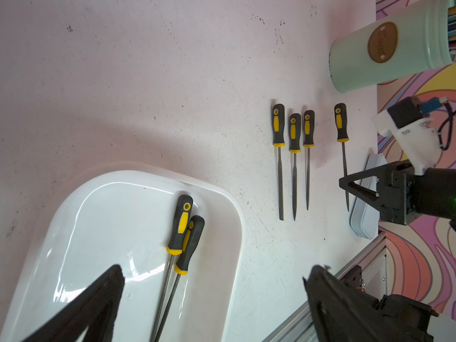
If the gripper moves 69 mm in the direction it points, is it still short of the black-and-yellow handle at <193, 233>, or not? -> yes
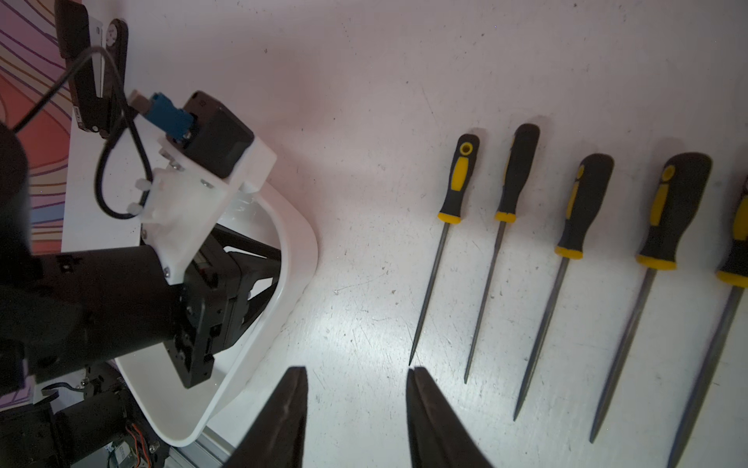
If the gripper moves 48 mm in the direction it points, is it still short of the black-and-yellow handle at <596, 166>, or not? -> yes
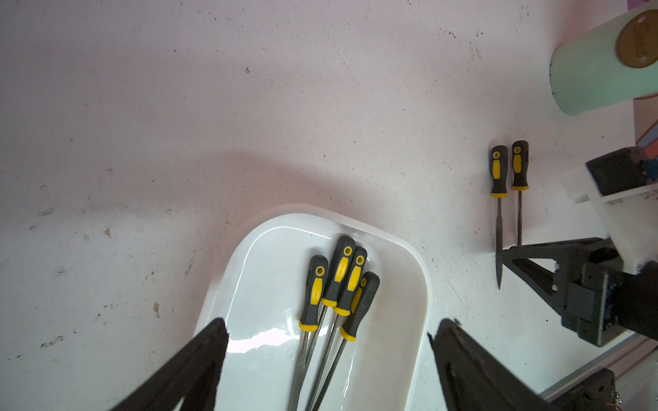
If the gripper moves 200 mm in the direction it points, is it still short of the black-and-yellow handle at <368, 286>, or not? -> no
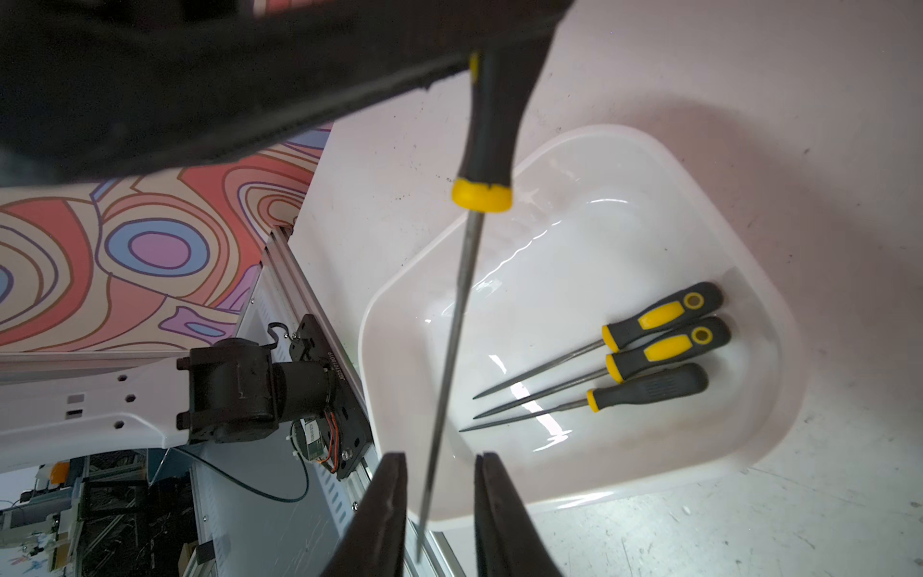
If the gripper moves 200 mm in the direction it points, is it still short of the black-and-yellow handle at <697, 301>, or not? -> no
